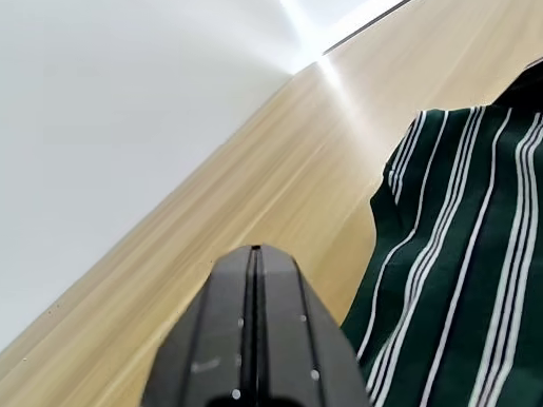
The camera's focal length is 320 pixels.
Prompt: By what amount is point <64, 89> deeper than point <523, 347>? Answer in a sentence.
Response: Relative to the camera, point <64, 89> is deeper than point <523, 347> by 45.9 centimetres.

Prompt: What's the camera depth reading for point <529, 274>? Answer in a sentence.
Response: Point <529, 274> sits 13.7 centimetres from the camera.

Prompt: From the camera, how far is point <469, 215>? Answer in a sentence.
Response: Point <469, 215> is at a depth of 17.5 centimetres.

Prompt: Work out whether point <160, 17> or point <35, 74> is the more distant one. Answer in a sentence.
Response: As for point <160, 17> and point <35, 74>, the farther away is point <160, 17>.

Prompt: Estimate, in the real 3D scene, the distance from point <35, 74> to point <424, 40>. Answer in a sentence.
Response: distance from point <35, 74> to point <424, 40> is roughly 64.1 centimetres

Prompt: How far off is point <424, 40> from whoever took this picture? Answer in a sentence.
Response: Measured from the camera, point <424, 40> is 43.7 centimetres away.

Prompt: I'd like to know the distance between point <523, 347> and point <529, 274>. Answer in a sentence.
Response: The distance separating point <523, 347> and point <529, 274> is roughly 3.3 centimetres.

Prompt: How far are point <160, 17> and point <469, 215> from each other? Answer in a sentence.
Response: The segment joining point <160, 17> and point <469, 215> has a length of 70.6 centimetres.

